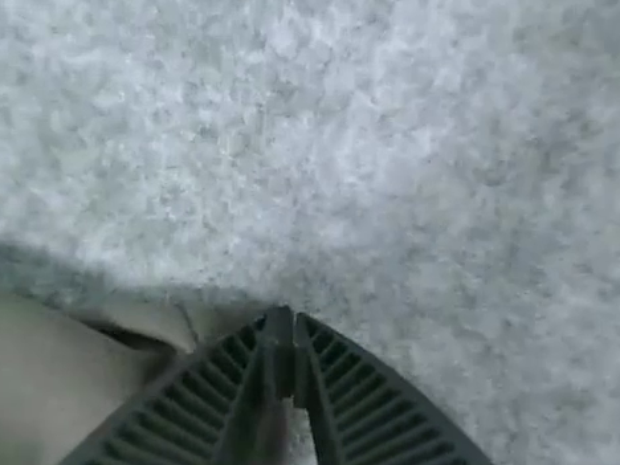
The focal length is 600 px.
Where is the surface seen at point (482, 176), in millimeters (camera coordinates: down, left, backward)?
(-12, -38, -131)

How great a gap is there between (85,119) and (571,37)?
10.6 centimetres

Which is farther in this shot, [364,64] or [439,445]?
[364,64]

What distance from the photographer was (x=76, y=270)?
0.408ft

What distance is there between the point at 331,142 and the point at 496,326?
0.06 metres

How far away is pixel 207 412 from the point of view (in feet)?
0.32

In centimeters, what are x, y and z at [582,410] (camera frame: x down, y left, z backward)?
(4.1, -6.3, -13.7)

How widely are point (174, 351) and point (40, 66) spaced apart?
6.4 centimetres

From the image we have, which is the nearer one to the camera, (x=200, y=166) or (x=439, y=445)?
(x=439, y=445)

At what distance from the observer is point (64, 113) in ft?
0.40

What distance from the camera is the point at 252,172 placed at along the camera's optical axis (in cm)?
12.6

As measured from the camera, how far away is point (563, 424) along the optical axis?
0.449ft

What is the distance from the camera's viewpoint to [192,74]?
0.406 ft

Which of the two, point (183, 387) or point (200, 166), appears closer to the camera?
point (183, 387)

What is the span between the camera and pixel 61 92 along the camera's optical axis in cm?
12.2

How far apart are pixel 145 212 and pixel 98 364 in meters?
0.03

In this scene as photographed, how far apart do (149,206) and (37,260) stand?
2.4 centimetres

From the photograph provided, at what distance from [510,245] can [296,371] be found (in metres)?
0.06

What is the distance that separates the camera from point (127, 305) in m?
0.13

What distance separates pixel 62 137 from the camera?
4.81 inches

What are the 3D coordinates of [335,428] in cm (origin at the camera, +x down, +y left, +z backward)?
(3.2, -0.4, -9.6)
